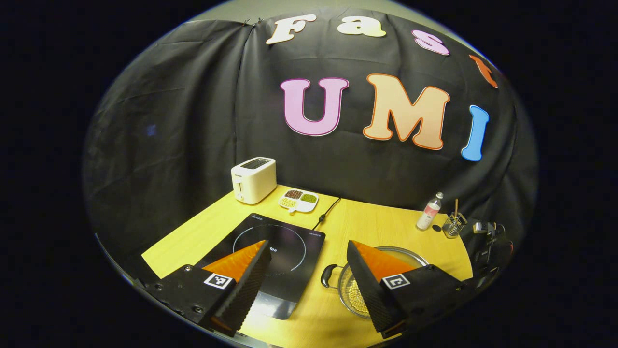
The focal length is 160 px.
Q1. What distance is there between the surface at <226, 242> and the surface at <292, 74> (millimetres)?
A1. 746 mm

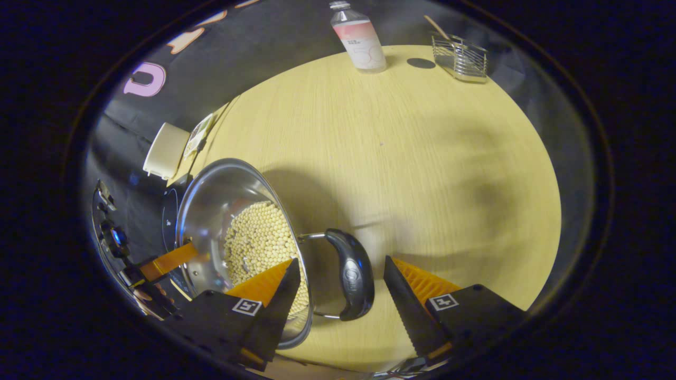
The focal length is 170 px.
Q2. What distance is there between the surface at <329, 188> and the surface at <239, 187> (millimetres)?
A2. 133 mm

